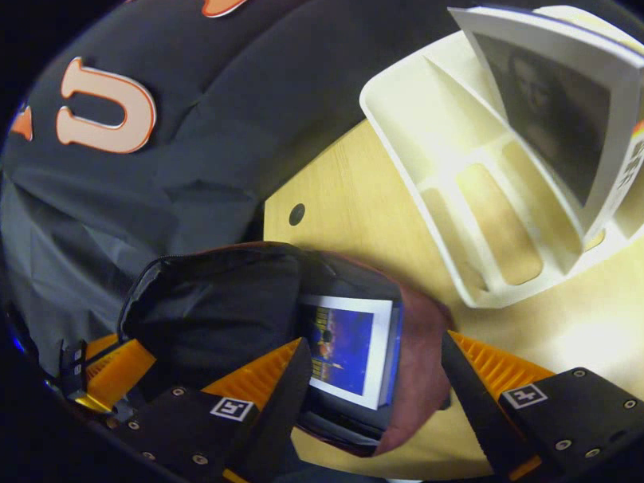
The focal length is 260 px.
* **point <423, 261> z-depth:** 0.308 m
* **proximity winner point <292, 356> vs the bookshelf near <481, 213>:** Point <292, 356>
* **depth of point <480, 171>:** 0.263 m
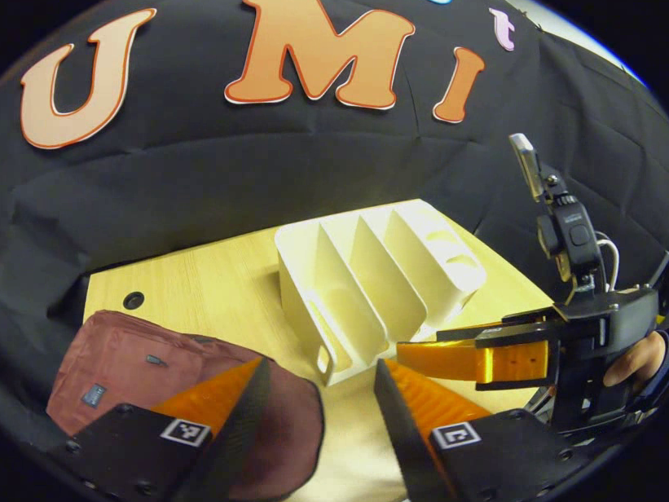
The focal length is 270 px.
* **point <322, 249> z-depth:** 0.472 m
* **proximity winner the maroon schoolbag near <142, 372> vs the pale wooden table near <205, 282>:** The maroon schoolbag
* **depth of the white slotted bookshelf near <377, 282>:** 0.489 m
